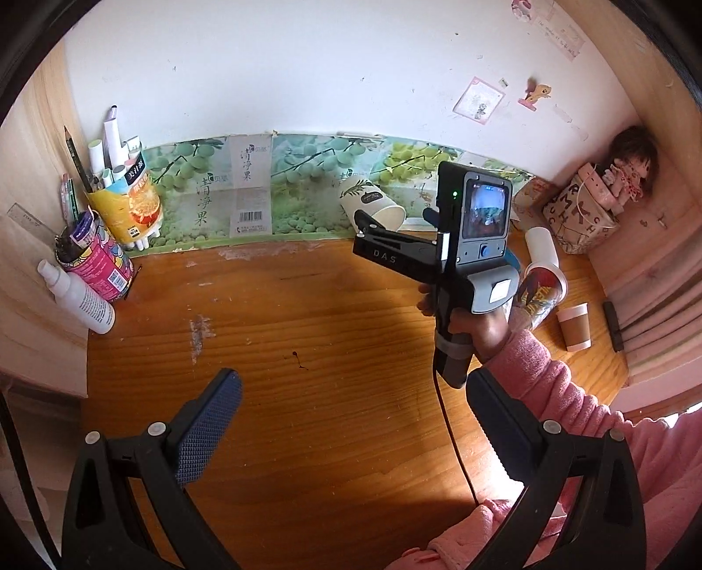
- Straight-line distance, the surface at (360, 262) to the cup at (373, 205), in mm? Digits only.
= 78
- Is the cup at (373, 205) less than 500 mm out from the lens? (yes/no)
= yes
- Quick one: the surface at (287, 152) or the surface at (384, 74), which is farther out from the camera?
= surface at (287, 152)
